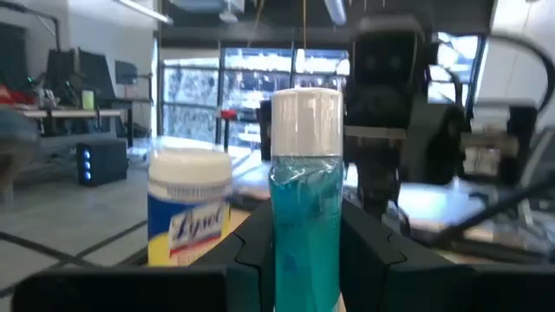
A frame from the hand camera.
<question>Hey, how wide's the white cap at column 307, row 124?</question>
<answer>0.022 m</answer>
